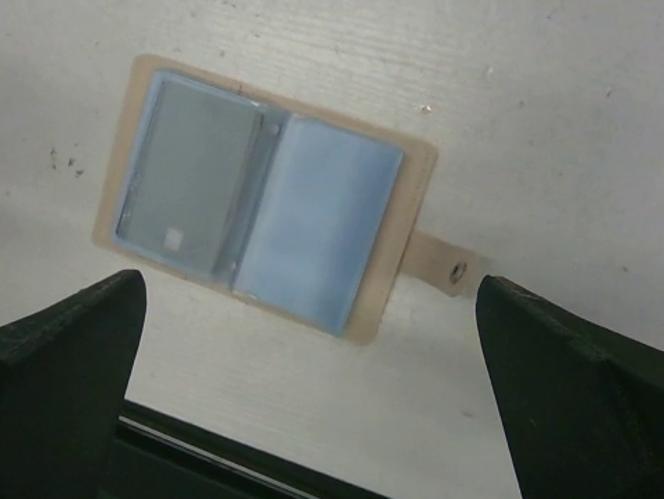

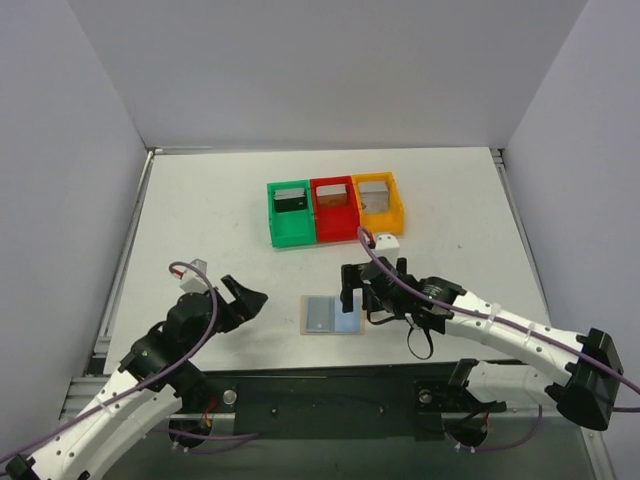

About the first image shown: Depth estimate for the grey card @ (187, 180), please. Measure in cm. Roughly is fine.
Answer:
28
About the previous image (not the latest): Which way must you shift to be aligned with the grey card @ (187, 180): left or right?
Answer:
left
